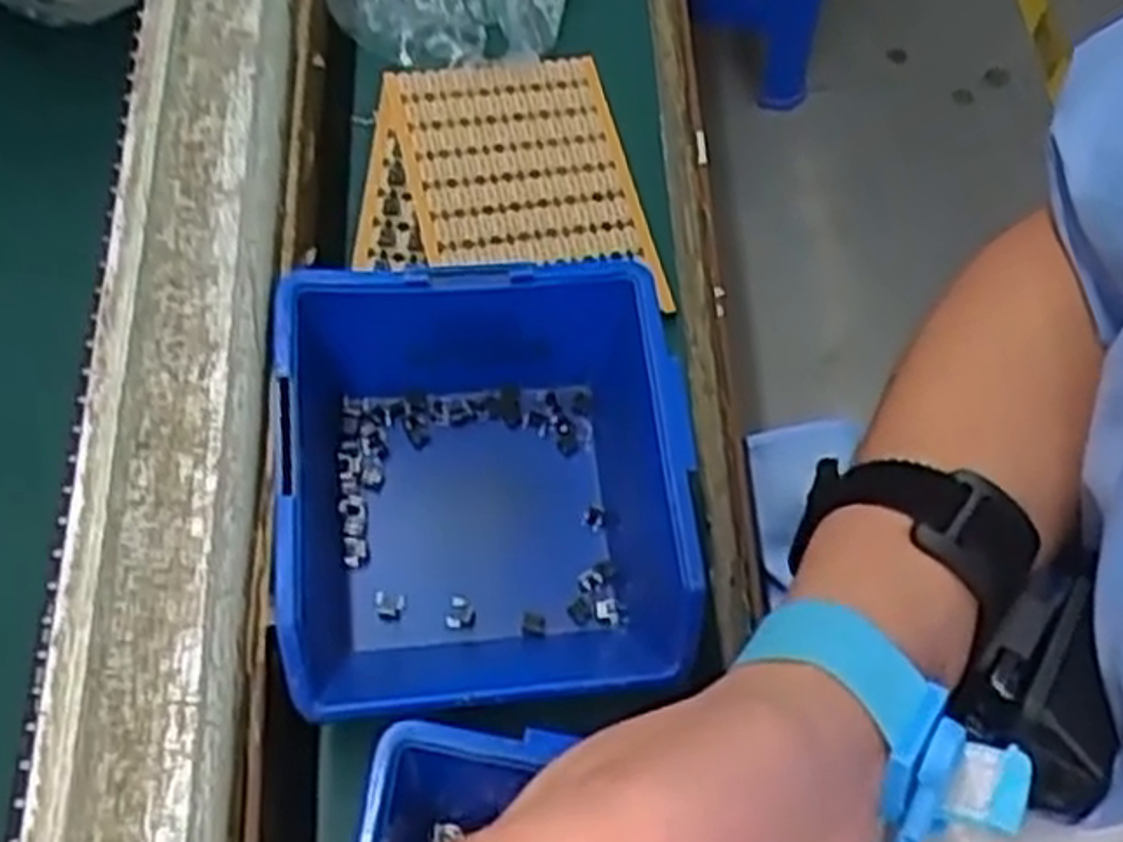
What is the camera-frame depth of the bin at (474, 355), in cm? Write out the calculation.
Opposite edges: (489, 267), (489, 705)
Actual size parallel to the image plane ≈ 14.0 cm
Apparent size = 705 - 267 = 438 px
Focal length ≈ 1230 px
Distance from the camera = focal length * actual size / apparent size = 1230 * 14.0 / 438 = 39.3 cm
